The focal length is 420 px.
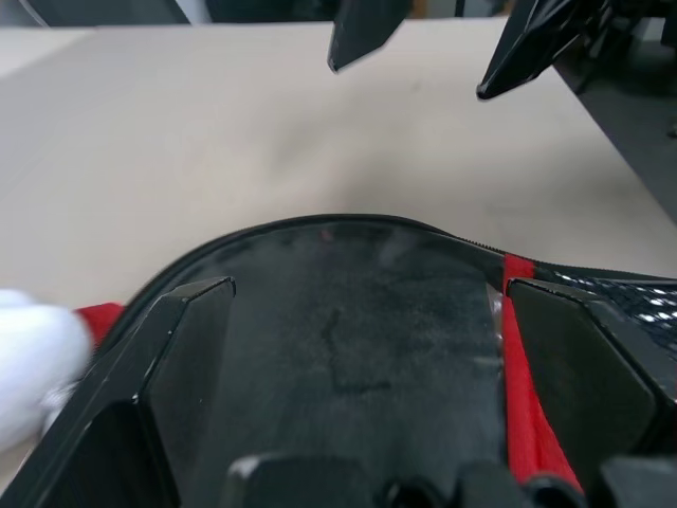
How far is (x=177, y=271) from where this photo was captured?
0.653ft

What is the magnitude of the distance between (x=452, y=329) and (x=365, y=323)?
0.036 metres

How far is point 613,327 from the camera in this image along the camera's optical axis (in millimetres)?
71

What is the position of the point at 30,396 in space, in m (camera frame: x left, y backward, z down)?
(0.109, -0.144, 0.049)

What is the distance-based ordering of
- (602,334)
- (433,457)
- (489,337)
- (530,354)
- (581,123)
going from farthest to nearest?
(581,123) > (489,337) > (433,457) > (530,354) > (602,334)

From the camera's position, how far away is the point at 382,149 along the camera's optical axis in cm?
28.5

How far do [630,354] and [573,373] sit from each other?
14 millimetres

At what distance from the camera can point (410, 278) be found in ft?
0.638

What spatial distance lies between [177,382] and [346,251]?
14.5 cm

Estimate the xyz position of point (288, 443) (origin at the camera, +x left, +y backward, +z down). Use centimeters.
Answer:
(1.7, -13.5, 6.1)

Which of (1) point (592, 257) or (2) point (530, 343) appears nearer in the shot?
(2) point (530, 343)

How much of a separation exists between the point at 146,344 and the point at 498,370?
0.136m

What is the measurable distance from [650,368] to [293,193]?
0.215 metres

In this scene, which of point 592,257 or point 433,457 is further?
point 592,257

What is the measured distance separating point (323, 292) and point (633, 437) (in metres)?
0.140

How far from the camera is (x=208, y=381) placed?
81 mm

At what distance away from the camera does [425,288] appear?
190 mm

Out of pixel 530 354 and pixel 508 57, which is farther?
pixel 508 57

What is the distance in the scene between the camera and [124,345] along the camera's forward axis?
66mm

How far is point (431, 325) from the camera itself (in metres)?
0.177

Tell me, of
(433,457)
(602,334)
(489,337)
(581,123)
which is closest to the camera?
(602,334)

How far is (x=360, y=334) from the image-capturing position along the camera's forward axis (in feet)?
0.543

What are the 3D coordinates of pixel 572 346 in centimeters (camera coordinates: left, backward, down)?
(-4.4, -7.8, 1.7)
